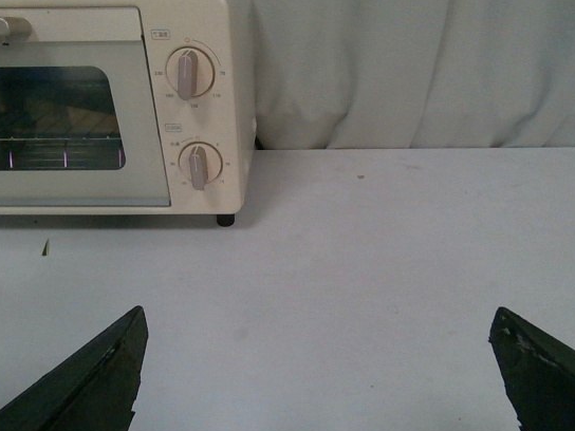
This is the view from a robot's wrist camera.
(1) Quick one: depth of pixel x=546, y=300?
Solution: 13.1 inches
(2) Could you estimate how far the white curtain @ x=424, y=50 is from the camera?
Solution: 20.0 inches
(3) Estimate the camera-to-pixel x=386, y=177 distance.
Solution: 20.2 inches
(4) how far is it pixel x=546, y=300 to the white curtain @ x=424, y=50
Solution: 12.6 inches
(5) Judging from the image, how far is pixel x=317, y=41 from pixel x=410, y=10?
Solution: 4.3 inches
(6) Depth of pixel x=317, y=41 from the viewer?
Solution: 19.9 inches
